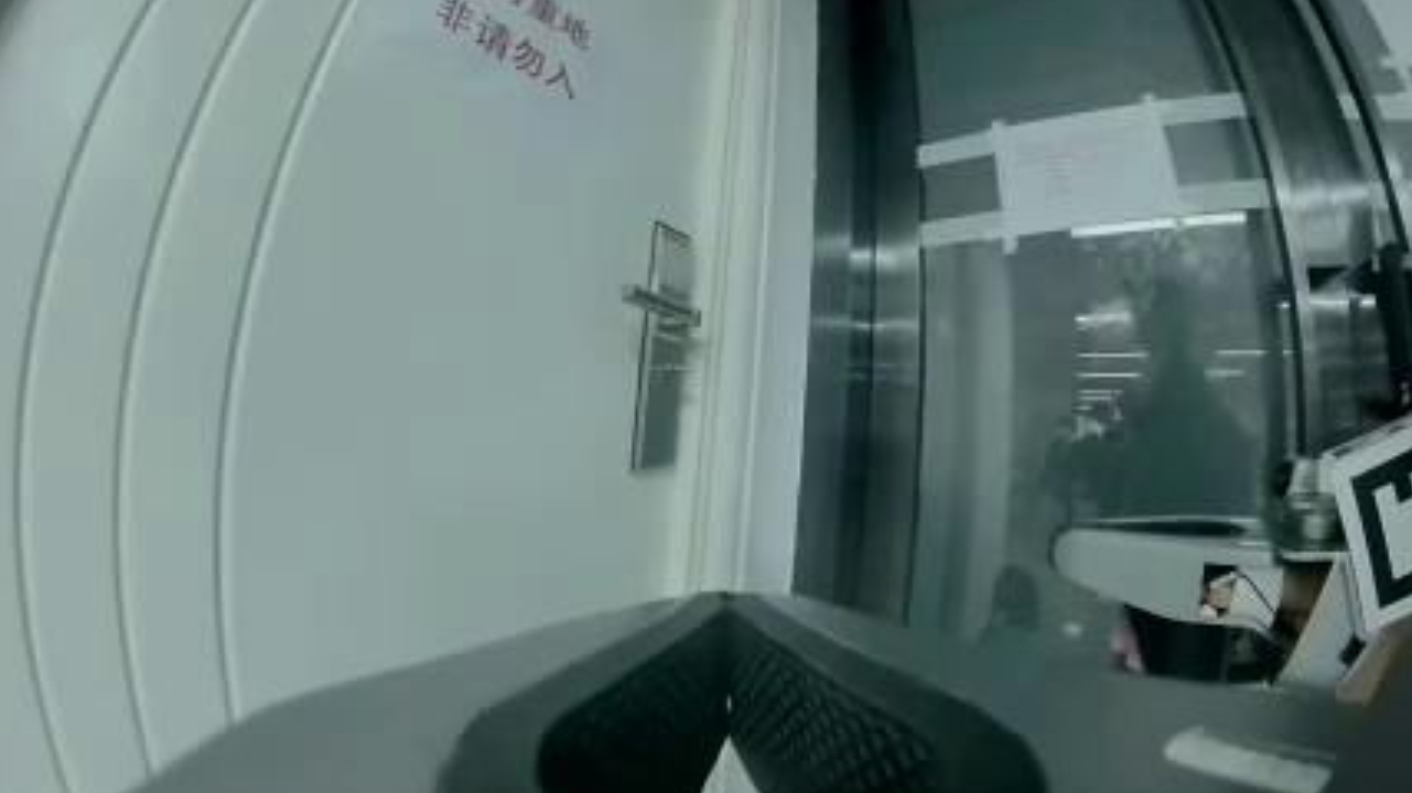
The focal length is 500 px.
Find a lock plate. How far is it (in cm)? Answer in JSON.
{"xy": [659, 345], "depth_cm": 64.8}
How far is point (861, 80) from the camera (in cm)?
104.7
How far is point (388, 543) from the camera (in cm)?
37.6
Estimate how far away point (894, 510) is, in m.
0.902
